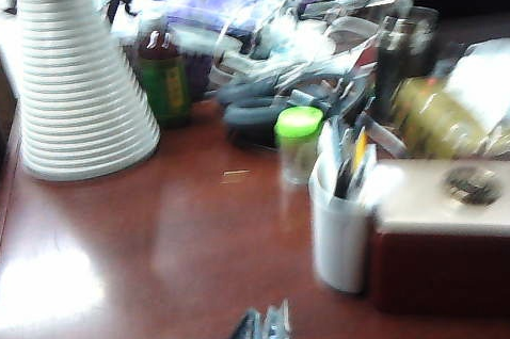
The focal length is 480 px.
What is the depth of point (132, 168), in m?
0.61
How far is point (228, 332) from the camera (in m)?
0.39
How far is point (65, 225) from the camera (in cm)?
51.4
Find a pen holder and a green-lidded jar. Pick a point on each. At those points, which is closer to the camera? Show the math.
Pen holder: at (340, 230), depth ≈ 38.3 cm
Green-lidded jar: at (298, 127), depth ≈ 53.6 cm
Depths: 38.3 < 53.6
Closer to the camera: pen holder
